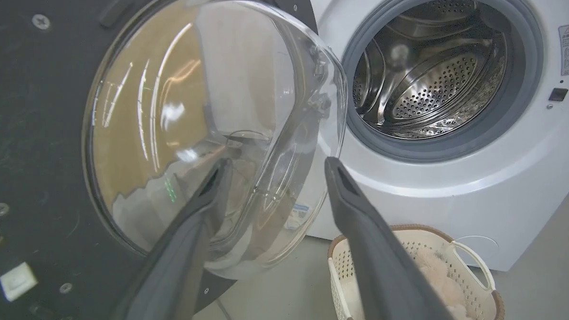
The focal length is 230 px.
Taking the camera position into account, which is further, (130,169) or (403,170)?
(403,170)

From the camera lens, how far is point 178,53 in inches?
7.22

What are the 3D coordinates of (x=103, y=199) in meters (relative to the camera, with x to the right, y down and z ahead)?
(-0.138, 0.030, 0.175)

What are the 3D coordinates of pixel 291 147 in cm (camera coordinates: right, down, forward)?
(0.7, -1.3, 23.5)

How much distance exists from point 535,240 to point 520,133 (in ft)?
1.70

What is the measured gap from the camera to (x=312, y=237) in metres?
0.76

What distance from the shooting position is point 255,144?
0.22 m

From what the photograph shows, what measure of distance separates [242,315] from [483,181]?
634 mm

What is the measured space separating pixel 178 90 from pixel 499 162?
2.002 ft

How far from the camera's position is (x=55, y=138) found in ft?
0.46

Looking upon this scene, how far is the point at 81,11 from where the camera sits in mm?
133

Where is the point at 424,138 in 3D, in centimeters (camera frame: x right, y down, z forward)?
(31.6, -4.8, 52.2)

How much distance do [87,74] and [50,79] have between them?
0.067 ft

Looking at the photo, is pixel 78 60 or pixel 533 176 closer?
pixel 78 60

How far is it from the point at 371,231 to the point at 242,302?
25.52 inches

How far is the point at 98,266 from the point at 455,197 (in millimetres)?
634

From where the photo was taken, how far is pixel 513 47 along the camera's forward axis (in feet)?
1.23

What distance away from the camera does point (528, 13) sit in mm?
335

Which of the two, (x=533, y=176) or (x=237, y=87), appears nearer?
(x=237, y=87)

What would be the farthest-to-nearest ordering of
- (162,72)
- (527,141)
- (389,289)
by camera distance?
(527,141) > (162,72) > (389,289)

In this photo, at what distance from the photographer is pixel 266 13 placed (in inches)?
8.56

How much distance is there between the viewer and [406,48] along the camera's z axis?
735 mm

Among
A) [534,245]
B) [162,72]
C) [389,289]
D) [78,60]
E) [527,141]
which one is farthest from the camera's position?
[534,245]
